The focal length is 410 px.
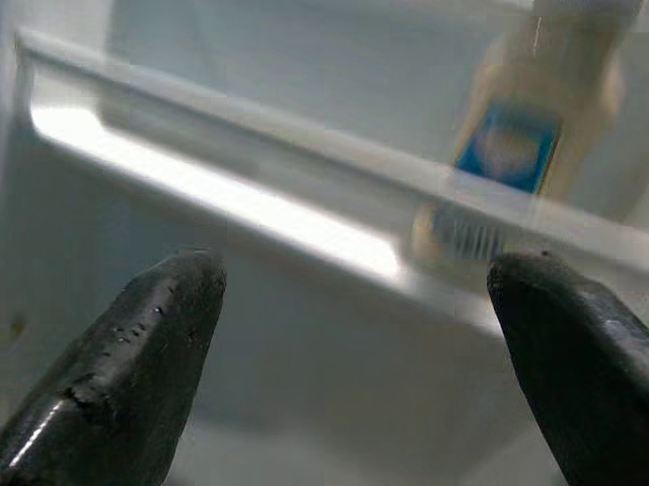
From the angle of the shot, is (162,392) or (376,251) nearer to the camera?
(162,392)

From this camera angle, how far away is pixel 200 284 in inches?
3.28

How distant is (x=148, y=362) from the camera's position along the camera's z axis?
0.207ft

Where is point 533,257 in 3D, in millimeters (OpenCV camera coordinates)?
(45, 4, 87)

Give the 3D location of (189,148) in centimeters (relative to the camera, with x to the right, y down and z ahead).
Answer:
(-7.7, -5.3, 23.7)

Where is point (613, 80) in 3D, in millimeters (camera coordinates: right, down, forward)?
(116, -64, 162)

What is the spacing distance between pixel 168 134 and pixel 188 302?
0.626ft

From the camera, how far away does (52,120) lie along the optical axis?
0.24m

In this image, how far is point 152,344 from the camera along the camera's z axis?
64 mm

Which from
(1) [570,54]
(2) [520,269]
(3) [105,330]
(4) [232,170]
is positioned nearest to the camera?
(3) [105,330]

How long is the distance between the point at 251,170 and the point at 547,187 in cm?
14.4

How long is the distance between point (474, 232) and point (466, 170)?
3.1 centimetres

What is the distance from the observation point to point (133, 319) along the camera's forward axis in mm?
65

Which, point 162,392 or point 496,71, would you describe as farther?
point 496,71

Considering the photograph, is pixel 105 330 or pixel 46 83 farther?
pixel 46 83

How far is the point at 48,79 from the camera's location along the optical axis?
0.24 metres

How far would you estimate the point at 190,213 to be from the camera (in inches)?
8.94

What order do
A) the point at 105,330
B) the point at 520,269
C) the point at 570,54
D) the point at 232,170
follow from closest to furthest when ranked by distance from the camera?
the point at 105,330 → the point at 520,269 → the point at 570,54 → the point at 232,170

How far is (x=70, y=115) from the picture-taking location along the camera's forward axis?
24.6cm

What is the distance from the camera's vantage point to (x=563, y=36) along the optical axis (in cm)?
16.2

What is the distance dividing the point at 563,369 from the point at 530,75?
0.14m

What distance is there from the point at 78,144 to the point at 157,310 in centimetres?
22.2

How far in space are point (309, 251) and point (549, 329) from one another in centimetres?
13.5
